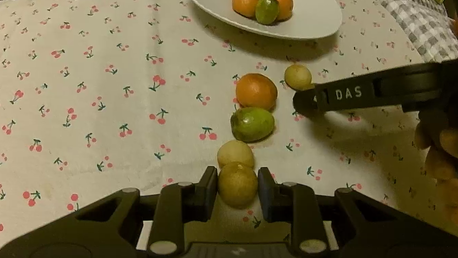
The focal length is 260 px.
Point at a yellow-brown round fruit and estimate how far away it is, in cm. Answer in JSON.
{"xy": [244, 2], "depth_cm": 28.5}
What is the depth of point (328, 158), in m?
0.215
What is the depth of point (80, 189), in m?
0.155
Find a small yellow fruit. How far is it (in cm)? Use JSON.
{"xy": [297, 75], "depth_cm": 24.7}
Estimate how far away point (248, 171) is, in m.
0.150
